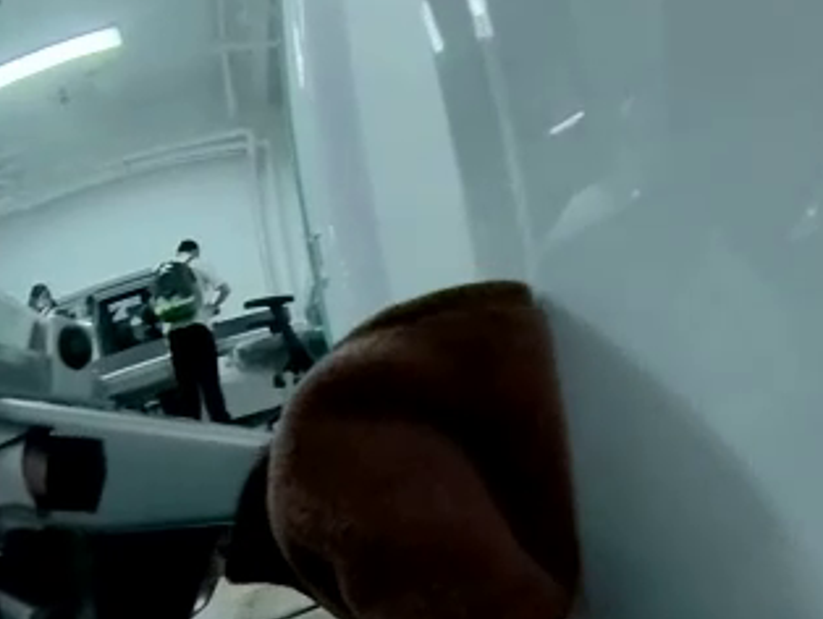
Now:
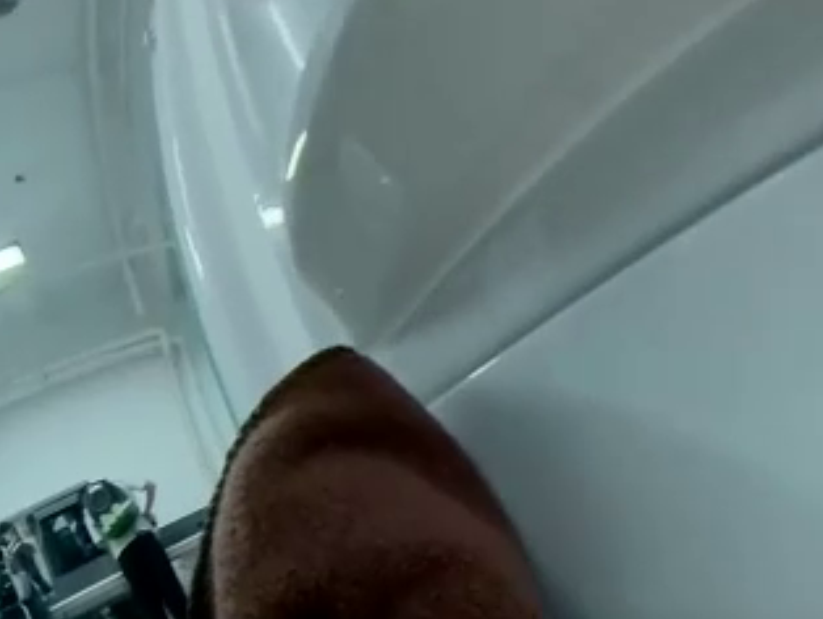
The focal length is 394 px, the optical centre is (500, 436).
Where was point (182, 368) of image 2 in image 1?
[264, 172]
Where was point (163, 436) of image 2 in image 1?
[235, 237]
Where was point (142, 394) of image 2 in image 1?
[218, 192]
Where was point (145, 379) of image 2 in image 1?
[223, 177]
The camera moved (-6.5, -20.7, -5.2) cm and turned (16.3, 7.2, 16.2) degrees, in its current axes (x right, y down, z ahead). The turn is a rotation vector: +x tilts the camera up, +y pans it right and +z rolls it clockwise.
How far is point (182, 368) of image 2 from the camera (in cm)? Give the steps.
Match in image 1: (264, 172)
Lens distortion: too large to triangulate
Depth by eye ≈ 356.3 cm
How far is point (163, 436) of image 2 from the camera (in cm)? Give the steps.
Match in image 1: (235, 237)
Lens distortion: too large to triangulate
Depth by eye ≈ 331.5 cm
